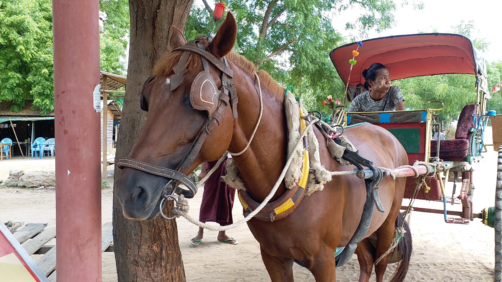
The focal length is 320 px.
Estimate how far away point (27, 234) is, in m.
3.117
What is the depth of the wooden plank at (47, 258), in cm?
244.5
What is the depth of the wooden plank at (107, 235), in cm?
286.9
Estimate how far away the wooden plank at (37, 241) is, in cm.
291.8
